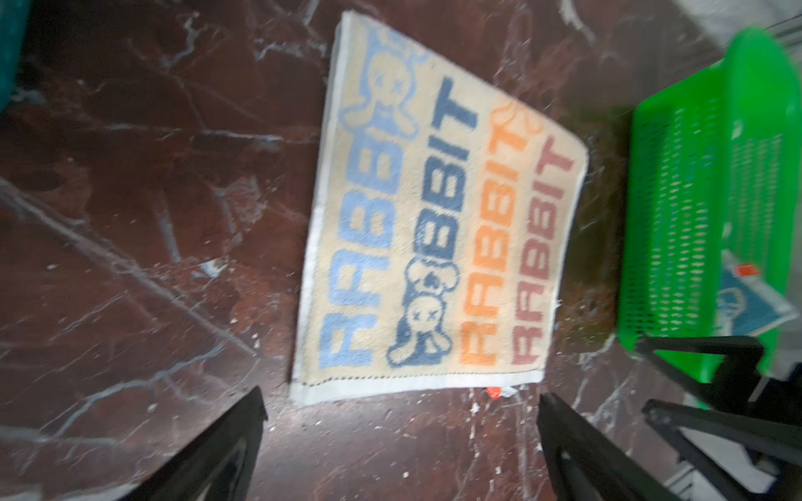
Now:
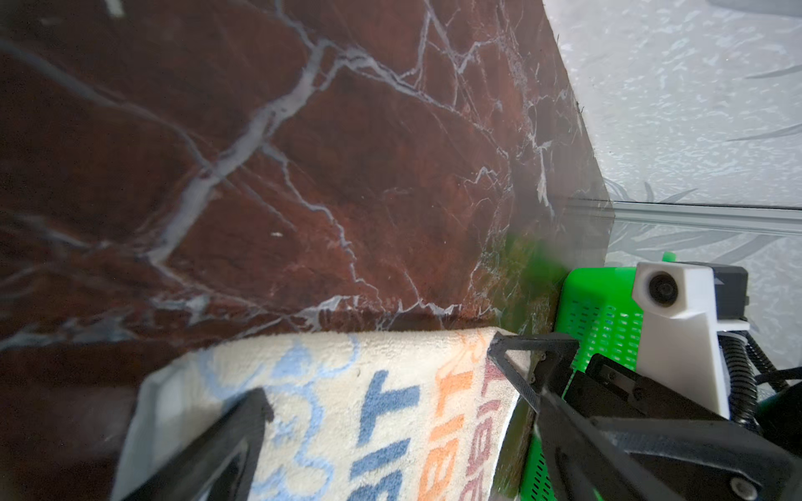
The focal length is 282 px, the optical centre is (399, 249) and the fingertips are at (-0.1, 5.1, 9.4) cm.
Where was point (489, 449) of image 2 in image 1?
[553, 231]
